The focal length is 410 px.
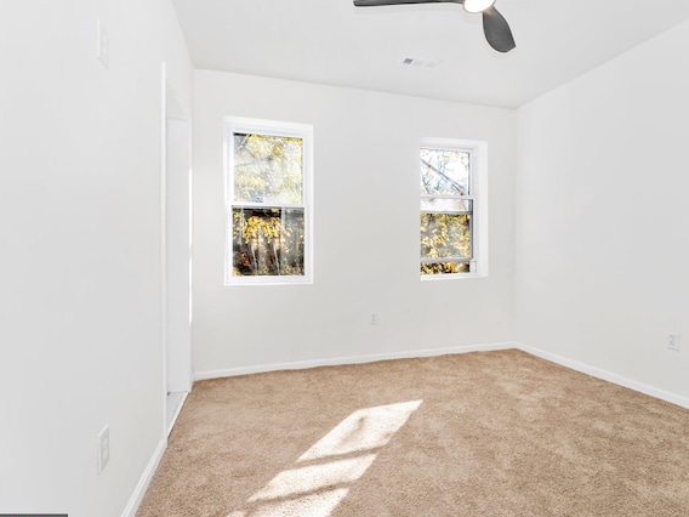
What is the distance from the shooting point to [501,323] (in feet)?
14.2

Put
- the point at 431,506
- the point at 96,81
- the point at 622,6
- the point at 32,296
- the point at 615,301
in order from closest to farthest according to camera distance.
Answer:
the point at 32,296
the point at 96,81
the point at 431,506
the point at 622,6
the point at 615,301

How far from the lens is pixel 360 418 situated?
264 centimetres

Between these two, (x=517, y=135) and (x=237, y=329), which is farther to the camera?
(x=517, y=135)

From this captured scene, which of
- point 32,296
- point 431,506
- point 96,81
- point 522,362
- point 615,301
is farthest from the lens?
point 522,362

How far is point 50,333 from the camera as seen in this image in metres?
1.09

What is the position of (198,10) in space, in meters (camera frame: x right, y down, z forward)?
(-0.94, -1.60, 2.64)

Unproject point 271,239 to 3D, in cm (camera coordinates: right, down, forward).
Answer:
(-67, -18, 378)

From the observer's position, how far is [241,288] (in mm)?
3574

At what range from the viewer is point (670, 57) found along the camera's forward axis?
2767mm

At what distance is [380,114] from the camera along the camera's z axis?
3936 mm

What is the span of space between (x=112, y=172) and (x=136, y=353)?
78 centimetres

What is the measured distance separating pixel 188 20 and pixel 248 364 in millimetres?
2665

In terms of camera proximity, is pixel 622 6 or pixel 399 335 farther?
pixel 399 335

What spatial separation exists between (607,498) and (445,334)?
2429 mm

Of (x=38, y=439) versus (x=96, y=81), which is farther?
(x=96, y=81)

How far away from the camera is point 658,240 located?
2877mm

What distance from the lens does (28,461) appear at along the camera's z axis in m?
1.00

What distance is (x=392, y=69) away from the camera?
135 inches

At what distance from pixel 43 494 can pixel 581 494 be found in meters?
1.99

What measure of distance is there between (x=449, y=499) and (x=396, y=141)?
3131 millimetres

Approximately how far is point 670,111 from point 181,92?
345cm

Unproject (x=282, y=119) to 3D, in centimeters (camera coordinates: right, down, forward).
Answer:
(-56, -125, 366)
